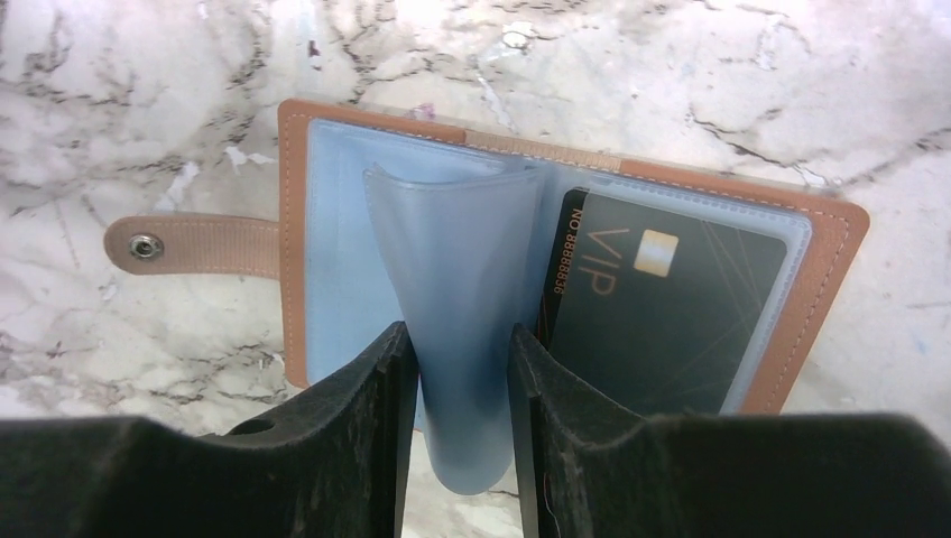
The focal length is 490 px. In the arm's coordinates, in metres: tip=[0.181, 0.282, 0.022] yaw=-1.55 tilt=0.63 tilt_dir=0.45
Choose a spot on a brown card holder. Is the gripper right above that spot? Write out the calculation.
Brown card holder: at (212, 243)
Where the gripper would land: (461, 333)
Gap right in the image ≈ -0.096 m
Gap up in the image ≈ 0.021 m
Image right, in the arm's axes = (cos(yaw), sin(yaw)) = (cos(-1.55), sin(-1.55)) = (0.021, -1.000)
Image up, in the arm's axes = (-sin(yaw), cos(yaw)) = (1.000, 0.021)
Move = gap right × image right + gap up × image up = -0.096 × (0.021, -1.000) + 0.021 × (1.000, 0.021) = (0.019, 0.096) m
Target = tip + move = (0.181, 0.282) + (0.019, 0.096) = (0.200, 0.378) m
Distance to move = √(0.019² + 0.096²) = 0.098 m
Lined up (within 0.02 m)? 0.098 ≥ 0.02, so no
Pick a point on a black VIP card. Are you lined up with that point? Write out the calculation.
Black VIP card: at (648, 316)
Where the gripper would land: (461, 333)
Gap right in the image ≈ 0.054 m
Gap up in the image ≈ 0.011 m
Image right, in the arm's axes = (cos(yaw), sin(yaw)) = (cos(-1.55), sin(-1.55)) = (0.021, -1.000)
Image up, in the arm's axes = (-sin(yaw), cos(yaw)) = (1.000, 0.021)
Move = gap right × image right + gap up × image up = 0.054 × (0.021, -1.000) + 0.011 × (1.000, 0.021) = (0.012, -0.054) m
Target = tip + move = (0.181, 0.282) + (0.012, -0.054) = (0.193, 0.228) m
Distance to move = √(0.012² + (-0.054)²) = 0.055 m
Lined up (within 0.02 m)? 0.055 ≥ 0.02, so no
